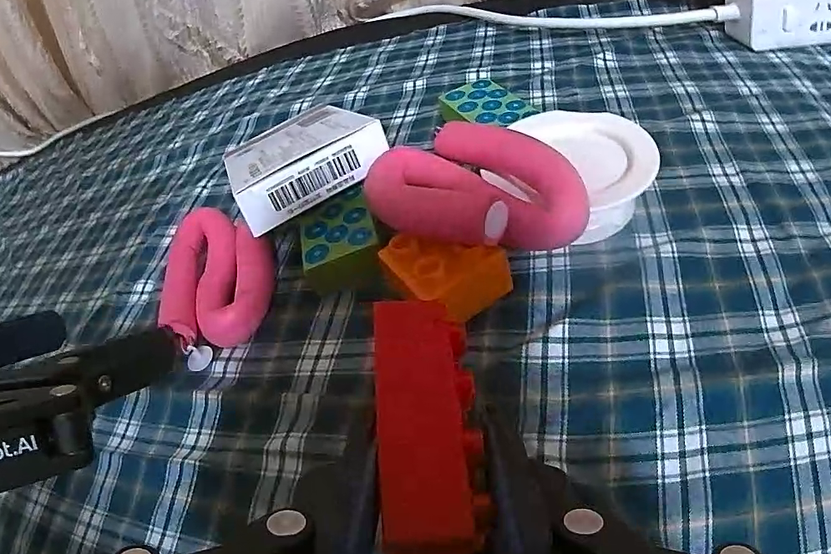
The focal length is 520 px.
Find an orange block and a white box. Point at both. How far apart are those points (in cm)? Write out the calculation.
Orange block: pixel (445, 276), depth: about 15.6 cm
White box: pixel (311, 180), depth: about 18.7 cm
Difference across the image: about 6.2 cm
Depth difference = 18.7 - 15.6 = 3.1 cm
Distance = sqrt(difference across the image^2 + depth difference^2) = sqrt(6.2^2 + 3.1^2) = 6.9 cm
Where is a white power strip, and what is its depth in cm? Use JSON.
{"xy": [825, 22], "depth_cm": 23.3}
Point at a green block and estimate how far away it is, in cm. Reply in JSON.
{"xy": [341, 242], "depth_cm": 18.6}
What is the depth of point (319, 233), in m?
0.193
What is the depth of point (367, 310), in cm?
18.1
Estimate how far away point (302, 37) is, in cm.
41.2
